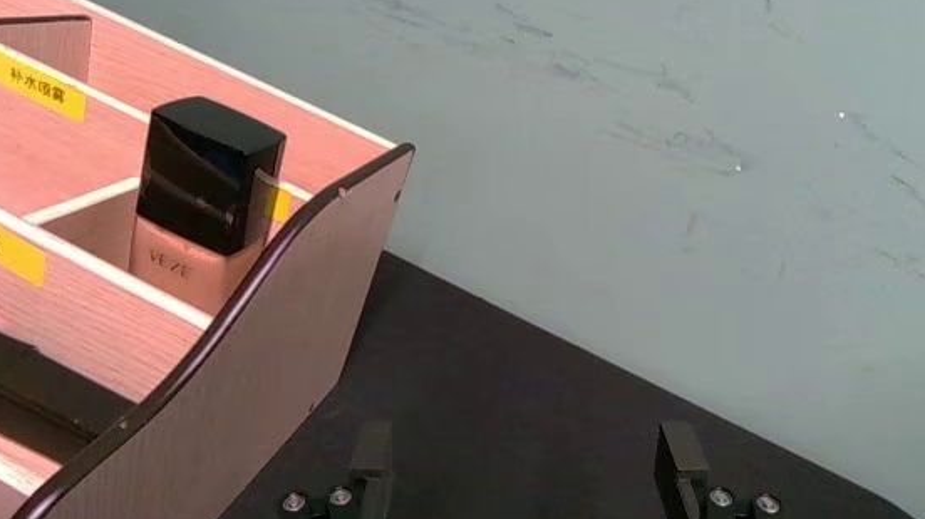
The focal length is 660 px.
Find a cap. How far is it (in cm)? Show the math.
Position in the image: (210, 168)
Endpoints: (197, 244), (222, 104)
Size in the image = sqrt((222 - 197)^2 + (244 - 104)^2) = 142 px
Actual size: about 4.9 cm
Distance from the camera = focal length * actual size / size in the image = 660 * 4.9 / 142 = 22.8 cm
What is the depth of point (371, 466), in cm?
14.5
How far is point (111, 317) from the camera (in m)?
0.20
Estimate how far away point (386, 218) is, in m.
0.29
